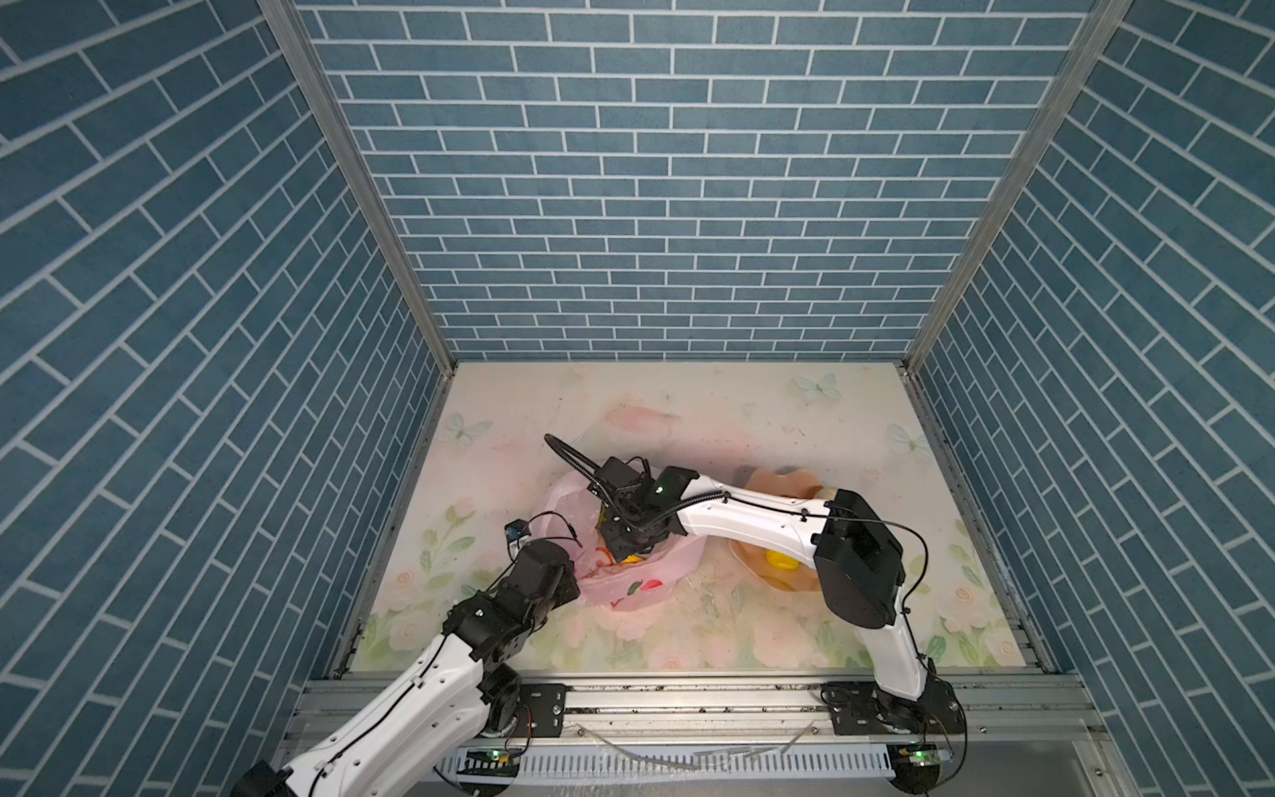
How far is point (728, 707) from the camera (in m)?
0.77
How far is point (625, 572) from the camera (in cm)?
80.9
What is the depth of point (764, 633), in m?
0.83
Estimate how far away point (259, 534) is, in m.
0.68
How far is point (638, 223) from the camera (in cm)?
98.3
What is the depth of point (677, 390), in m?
1.19
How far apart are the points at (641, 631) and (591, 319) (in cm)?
69.7
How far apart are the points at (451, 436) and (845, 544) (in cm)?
86.6
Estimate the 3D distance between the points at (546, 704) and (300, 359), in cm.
65.9
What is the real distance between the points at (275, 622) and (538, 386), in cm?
65.7
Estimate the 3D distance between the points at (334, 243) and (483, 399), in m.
0.44
